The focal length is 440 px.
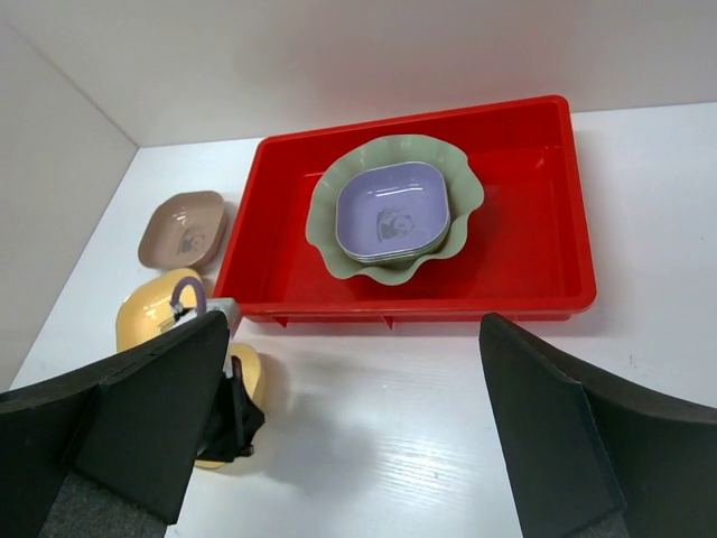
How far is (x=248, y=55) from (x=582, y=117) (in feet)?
1.598

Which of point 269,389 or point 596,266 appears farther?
point 269,389

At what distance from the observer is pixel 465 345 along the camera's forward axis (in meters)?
0.503

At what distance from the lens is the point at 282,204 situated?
0.681 meters

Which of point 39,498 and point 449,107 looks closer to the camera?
point 39,498

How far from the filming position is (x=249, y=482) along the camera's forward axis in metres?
0.498

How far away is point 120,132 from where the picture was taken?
2.825 feet

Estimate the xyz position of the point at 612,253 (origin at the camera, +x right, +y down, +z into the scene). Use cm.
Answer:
(28.2, -1.4, 50.6)

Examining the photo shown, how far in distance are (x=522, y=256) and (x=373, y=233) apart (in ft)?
0.628

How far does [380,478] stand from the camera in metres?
0.461

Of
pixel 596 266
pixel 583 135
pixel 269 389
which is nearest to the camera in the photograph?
pixel 596 266

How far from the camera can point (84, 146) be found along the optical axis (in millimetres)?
794

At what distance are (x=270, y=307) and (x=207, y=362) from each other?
391 millimetres

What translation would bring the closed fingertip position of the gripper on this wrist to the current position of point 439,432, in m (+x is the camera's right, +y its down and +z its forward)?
(0.082, 0.157, 0.317)

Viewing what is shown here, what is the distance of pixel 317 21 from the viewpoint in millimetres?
570

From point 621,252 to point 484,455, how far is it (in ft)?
0.909

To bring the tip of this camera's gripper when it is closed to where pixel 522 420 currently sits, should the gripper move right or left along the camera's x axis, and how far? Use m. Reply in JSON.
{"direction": "right", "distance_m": 0.044}

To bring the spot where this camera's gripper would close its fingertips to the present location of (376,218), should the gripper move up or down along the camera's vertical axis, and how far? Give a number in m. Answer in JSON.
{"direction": "up", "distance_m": 0.084}

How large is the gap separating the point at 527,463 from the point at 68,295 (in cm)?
84.4

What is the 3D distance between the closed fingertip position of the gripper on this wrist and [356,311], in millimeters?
332

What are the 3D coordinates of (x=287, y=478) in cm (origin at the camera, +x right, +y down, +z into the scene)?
(-9.1, 23.7, 48.9)

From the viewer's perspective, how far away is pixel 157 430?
0.101 metres

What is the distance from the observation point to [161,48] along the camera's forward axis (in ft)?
2.165

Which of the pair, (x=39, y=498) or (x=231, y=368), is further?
(x=231, y=368)

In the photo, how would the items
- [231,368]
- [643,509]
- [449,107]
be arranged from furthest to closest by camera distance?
[449,107], [231,368], [643,509]

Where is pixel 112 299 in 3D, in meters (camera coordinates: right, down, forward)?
(-0.415, 0.055, 0.708)

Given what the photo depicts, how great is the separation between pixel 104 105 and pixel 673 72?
90.8cm
